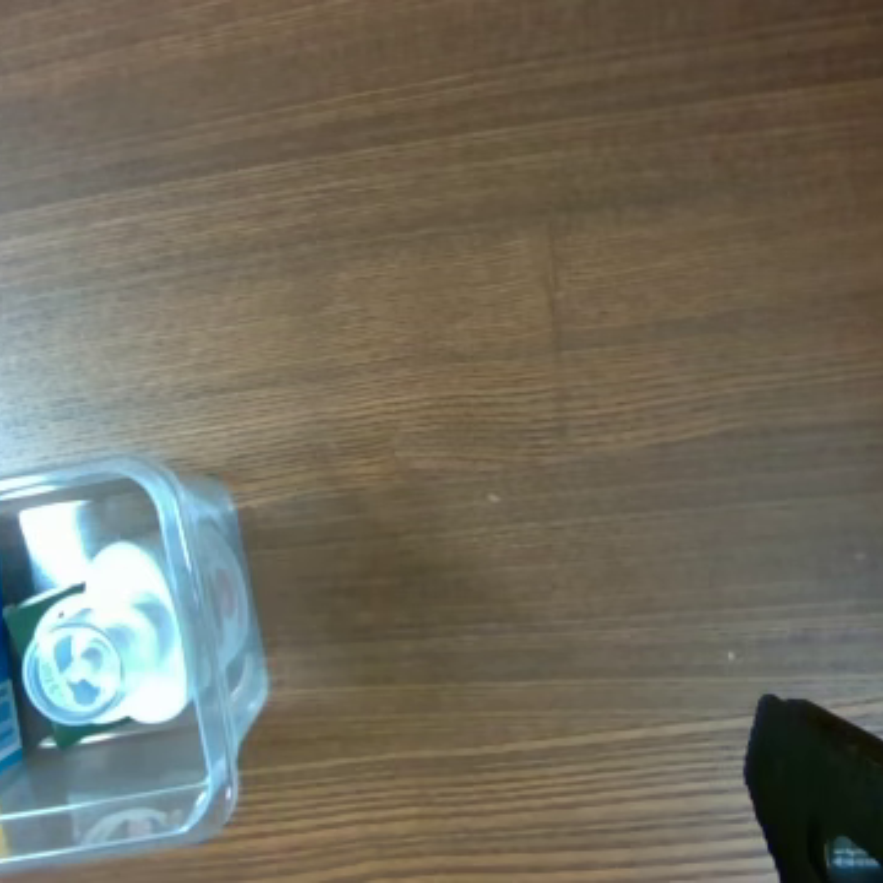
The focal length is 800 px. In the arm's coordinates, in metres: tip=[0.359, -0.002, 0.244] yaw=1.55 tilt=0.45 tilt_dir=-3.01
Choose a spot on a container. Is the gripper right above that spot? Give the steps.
Container: at (145, 663)
Where the gripper would land: (435, 529)
Gap right in the image ≈ -0.119 m
Gap up in the image ≈ -0.053 m
Image right, in the arm's axes = (cos(yaw), sin(yaw)) = (cos(1.55), sin(1.55)) = (0.021, 1.000)
Image up, in the arm's axes = (-sin(yaw), cos(yaw)) = (-1.000, 0.021)
Move = gap right × image right + gap up × image up = -0.119 × (0.021, 1.000) + (-0.053) × (-1.000, 0.021) = (0.051, -0.120) m
Goal = tip + move = (0.359, -0.002) + (0.051, -0.120) = (0.410, -0.122) m
Distance to move = √(0.051² + (-0.120)²) = 0.130 m
Lined up (within 0.02 m)? 0.130 ≥ 0.02, so no
